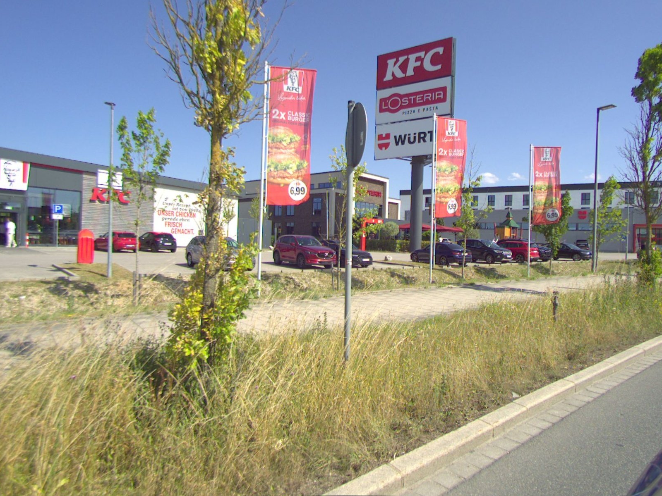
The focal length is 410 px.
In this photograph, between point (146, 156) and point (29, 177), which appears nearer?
point (146, 156)

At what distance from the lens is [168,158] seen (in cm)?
1162

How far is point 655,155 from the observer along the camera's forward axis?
32.5 feet

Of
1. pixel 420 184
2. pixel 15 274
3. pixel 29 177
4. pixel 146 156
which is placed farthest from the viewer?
pixel 420 184

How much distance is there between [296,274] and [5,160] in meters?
23.5

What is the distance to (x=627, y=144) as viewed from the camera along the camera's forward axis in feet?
32.8

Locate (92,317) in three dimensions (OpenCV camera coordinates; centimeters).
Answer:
(-375, 105, 665)

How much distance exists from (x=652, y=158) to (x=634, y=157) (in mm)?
390

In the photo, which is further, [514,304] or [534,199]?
[534,199]

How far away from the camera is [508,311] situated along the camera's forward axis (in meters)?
7.82

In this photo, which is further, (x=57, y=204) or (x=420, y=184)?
(x=420, y=184)

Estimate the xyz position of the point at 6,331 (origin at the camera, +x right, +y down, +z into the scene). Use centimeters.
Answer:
(-445, 110, 586)

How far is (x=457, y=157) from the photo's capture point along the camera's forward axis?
16.6 m

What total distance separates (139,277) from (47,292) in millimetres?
3580

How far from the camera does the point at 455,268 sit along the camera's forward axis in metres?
24.2

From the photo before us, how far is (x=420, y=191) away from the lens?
134 feet

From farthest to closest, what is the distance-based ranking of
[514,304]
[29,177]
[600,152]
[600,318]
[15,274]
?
[29,177] > [600,152] > [15,274] > [514,304] > [600,318]

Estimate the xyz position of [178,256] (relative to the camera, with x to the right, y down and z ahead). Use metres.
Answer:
(-9.86, 0.50, 27.15)

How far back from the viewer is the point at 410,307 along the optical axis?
8.49 metres

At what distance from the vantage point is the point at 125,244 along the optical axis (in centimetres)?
2809

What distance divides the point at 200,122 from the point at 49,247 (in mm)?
31500

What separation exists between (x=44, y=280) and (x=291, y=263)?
12.4m

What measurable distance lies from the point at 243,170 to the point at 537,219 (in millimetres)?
20559
